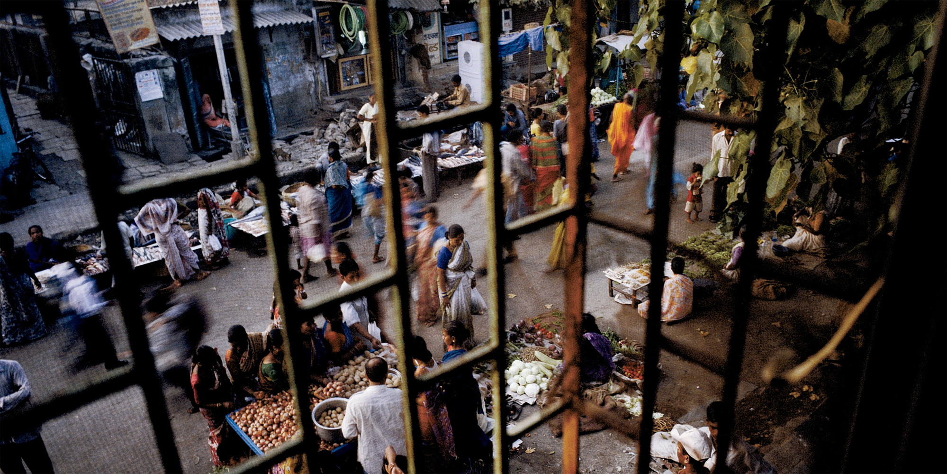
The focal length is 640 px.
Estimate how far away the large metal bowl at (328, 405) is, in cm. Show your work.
Edge pixels: (332, 397), (332, 442)
True size ≈ 35.0 cm
Size in pixels = 442 − 397 = 45 px
Distance = focal length × true size ÷ size in pixels = 640 × 35.0 ÷ 45 = 497.8 cm
